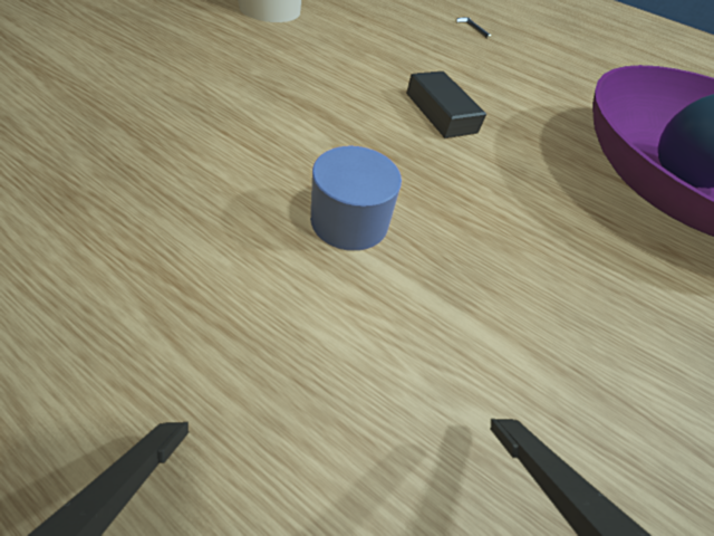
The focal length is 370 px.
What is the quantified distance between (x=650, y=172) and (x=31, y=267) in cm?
29.7

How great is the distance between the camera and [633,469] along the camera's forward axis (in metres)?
0.14

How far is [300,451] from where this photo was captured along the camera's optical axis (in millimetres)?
128

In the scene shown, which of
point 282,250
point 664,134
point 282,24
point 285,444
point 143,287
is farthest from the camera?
point 282,24

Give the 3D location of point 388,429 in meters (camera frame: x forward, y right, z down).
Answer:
(0.136, 0.012, 0.059)

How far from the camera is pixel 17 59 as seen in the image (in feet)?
0.79

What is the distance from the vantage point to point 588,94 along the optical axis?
320 mm

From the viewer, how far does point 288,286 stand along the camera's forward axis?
0.17 metres

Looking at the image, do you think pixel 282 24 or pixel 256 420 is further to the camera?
pixel 282 24

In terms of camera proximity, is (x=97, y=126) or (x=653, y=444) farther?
(x=97, y=126)

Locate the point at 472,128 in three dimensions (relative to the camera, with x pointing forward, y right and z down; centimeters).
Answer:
(25.3, 7.8, -9.4)

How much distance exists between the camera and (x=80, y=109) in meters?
0.22

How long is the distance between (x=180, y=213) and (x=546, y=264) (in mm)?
188

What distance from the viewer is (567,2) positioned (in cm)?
46.6

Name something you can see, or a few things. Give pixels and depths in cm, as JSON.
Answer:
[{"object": "bowl", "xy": [643, 123], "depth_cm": 27.9}, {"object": "block", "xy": [445, 104], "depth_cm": 24.6}, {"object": "hex key", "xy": [473, 26], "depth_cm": 37.3}, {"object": "cylinder", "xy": [353, 197], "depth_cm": 16.0}]

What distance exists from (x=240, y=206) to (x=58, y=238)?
79 mm

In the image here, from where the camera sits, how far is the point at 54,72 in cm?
23.9

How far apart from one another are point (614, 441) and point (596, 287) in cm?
7.7
